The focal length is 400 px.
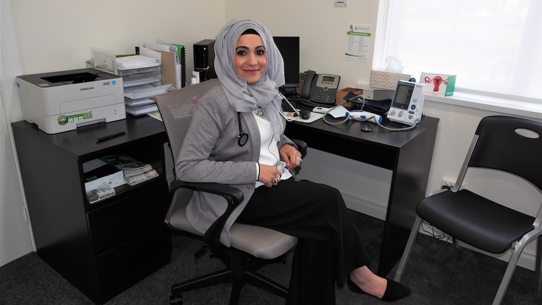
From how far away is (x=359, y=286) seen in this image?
1700 millimetres

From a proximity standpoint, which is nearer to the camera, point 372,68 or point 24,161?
point 24,161

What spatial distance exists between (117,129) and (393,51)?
1.62 metres

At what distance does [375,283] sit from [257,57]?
3.46 feet

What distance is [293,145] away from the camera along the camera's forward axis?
1882mm

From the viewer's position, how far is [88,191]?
5.68 ft

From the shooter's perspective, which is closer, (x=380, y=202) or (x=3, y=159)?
(x=3, y=159)

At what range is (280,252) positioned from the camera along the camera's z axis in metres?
1.48

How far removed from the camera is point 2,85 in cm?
184

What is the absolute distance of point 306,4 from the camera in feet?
8.32

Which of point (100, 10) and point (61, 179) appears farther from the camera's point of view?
point (100, 10)

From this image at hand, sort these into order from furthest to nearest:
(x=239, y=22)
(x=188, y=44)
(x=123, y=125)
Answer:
1. (x=188, y=44)
2. (x=123, y=125)
3. (x=239, y=22)

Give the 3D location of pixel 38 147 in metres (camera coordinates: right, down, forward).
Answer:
(-1.03, -0.02, 1.78)

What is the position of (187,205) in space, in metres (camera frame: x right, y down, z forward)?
(-0.36, 0.23, 1.71)

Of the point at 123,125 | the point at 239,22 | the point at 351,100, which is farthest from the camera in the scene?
the point at 351,100

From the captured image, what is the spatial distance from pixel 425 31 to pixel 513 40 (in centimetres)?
44

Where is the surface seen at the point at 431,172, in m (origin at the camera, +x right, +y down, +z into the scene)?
(0.93, 0.12, 2.32)

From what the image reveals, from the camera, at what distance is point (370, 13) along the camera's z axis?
2.30 m

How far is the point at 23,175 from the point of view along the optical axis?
1984mm

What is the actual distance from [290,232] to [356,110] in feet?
3.18

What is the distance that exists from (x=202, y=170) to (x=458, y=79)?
5.13ft

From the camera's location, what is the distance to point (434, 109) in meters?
2.22

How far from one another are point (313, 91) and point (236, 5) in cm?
95
